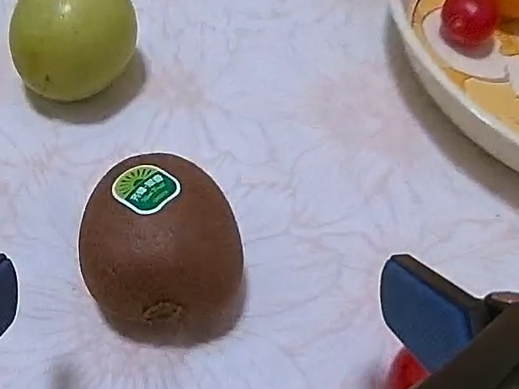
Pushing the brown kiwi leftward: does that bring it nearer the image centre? No.
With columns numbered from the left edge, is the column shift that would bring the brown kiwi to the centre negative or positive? Positive.
